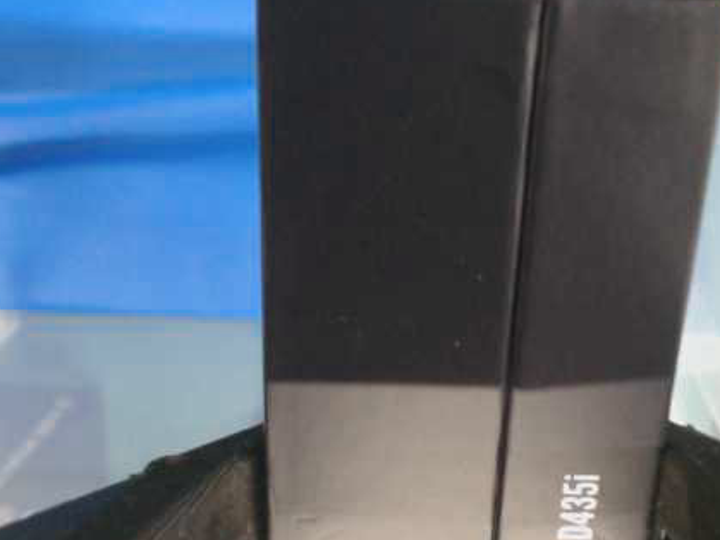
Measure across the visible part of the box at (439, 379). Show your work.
Actual span ~ 4.7 cm
Edges: (265, 379), (672, 379)
Apparent span = 672 - 265 = 407 px
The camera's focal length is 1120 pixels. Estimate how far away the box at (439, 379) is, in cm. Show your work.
Depth = focal length * actual span / apparent span = 1120 * 4.7 / 407 = 12.9 cm
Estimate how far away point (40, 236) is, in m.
0.391
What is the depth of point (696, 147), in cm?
11.7
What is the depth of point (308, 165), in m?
0.117
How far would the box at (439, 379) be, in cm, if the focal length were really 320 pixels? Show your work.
Depth = focal length * actual span / apparent span = 320 * 4.7 / 407 = 3.7 cm
